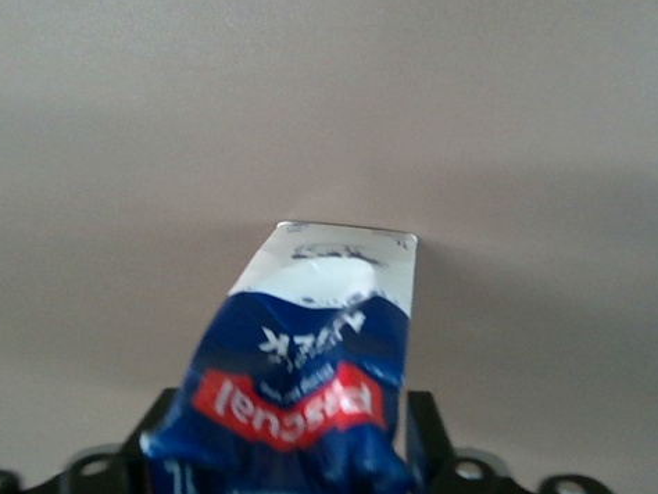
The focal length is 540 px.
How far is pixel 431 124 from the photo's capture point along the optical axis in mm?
268

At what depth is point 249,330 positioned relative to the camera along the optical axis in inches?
6.35

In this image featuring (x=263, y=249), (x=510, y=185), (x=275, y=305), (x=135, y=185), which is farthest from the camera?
(x=135, y=185)

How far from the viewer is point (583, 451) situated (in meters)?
0.314

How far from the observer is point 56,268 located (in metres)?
0.321

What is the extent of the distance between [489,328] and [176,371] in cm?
18.7

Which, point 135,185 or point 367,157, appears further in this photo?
point 135,185

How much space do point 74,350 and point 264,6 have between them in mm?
235

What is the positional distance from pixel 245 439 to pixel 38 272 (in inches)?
10.11

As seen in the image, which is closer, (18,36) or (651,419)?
(18,36)

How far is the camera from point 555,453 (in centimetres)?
31.6

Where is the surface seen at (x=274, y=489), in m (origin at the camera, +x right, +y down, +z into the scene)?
(-0.011, 0.050, 0.113)

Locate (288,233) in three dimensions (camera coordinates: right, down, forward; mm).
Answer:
(-20, -7, 264)

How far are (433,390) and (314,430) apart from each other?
0.664 ft

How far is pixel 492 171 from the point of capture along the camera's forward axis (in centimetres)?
27.1

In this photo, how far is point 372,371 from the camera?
0.477 ft

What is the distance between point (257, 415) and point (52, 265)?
0.804 ft

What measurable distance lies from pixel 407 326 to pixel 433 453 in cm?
6.3

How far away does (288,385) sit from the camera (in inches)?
5.56

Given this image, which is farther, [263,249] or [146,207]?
[146,207]

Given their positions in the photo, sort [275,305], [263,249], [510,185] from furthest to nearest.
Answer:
1. [510,185]
2. [263,249]
3. [275,305]

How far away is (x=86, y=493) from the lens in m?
0.109

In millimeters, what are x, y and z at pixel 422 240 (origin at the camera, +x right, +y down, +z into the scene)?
(50, -4, 287)
